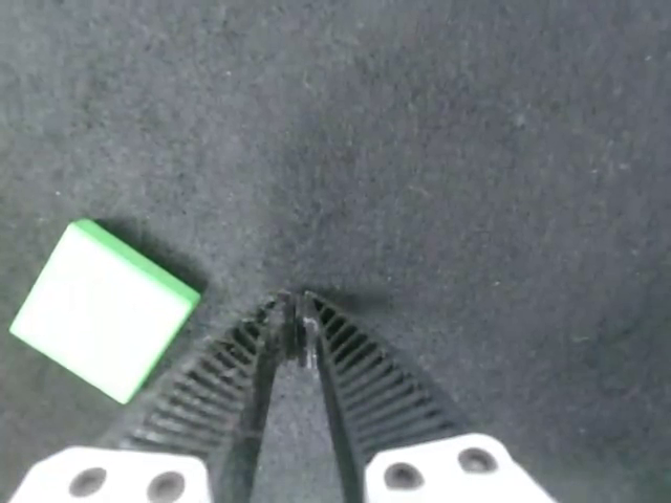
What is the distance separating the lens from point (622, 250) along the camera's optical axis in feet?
0.381

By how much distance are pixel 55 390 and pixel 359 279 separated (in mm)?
92

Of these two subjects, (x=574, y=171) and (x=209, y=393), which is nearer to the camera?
(x=209, y=393)

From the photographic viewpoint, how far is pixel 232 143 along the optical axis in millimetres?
117

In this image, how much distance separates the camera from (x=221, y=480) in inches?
2.96

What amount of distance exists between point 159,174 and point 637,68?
11.5cm

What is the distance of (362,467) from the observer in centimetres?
7.5

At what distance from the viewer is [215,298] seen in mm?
126

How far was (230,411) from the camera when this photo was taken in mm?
86

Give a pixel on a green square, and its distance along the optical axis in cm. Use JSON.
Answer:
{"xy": [103, 306], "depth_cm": 11.9}

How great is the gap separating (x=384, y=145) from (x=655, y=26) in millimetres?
65

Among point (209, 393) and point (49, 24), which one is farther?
point (49, 24)

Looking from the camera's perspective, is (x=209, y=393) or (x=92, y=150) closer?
(x=209, y=393)

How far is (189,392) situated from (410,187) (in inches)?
2.66

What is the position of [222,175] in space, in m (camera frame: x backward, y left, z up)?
(-0.118, 0.027, 0.017)

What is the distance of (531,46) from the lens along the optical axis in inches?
4.26

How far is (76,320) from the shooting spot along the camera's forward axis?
4.72 inches

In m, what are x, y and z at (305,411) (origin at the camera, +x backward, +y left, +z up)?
(-0.130, 0.006, -0.045)
